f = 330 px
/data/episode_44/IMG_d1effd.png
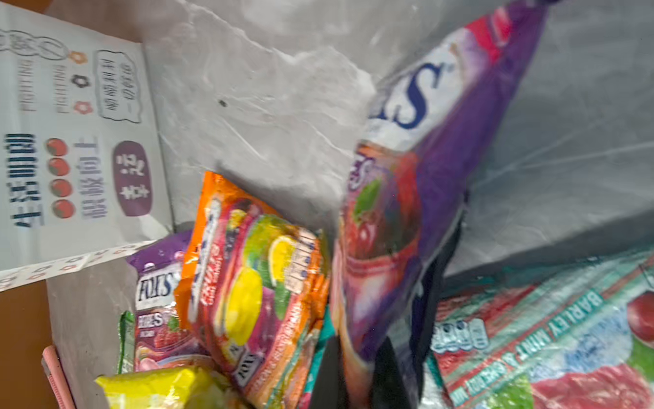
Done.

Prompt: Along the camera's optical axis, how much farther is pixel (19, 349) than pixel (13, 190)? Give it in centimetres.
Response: The depth of pixel (19, 349) exceeds that of pixel (13, 190) by 39.6 cm.

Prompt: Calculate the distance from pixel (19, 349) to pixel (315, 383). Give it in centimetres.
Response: In the real scene, pixel (19, 349) and pixel (315, 383) are separated by 79.8 cm, point to point.

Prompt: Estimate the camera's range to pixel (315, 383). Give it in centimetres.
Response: The camera sees pixel (315, 383) at a depth of 8.0 cm.

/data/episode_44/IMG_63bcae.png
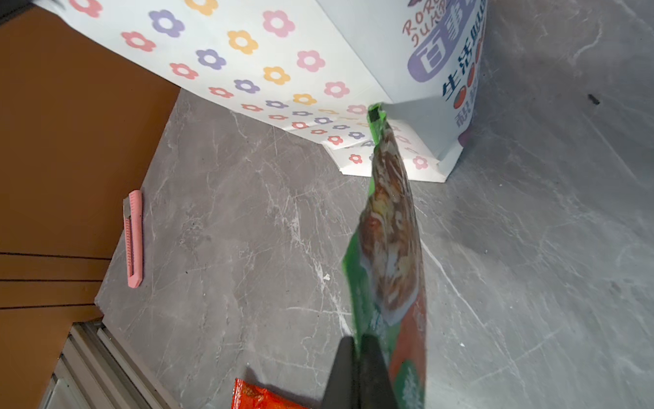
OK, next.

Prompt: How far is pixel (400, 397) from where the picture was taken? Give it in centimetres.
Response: Looking through the camera, pixel (400, 397) is about 10.3 cm away.

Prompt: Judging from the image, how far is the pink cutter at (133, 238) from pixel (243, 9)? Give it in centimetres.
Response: The 3D distance between the pink cutter at (133, 238) and pixel (243, 9) comes to 48.8 cm.

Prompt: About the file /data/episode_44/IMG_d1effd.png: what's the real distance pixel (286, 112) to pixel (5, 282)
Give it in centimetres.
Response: The direct distance between pixel (286, 112) and pixel (5, 282) works out to 24.9 cm.

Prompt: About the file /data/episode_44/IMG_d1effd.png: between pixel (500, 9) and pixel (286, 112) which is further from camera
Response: Checking pixel (500, 9) against pixel (286, 112), the farther from the camera turns out to be pixel (286, 112).

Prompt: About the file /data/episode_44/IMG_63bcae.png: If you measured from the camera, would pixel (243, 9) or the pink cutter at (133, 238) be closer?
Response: Measured from the camera, the closer of pixel (243, 9) and the pink cutter at (133, 238) is pixel (243, 9).

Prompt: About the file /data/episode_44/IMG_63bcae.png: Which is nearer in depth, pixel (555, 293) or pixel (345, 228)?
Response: The nearer to the camera, of pixel (555, 293) and pixel (345, 228), is pixel (555, 293).

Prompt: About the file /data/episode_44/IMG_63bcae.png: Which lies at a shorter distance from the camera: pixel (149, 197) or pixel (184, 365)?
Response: Between pixel (149, 197) and pixel (184, 365), the lens is nearest to pixel (184, 365).

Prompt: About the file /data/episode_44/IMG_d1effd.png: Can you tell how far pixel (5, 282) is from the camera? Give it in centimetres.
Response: Looking through the camera, pixel (5, 282) is about 28.7 cm away.

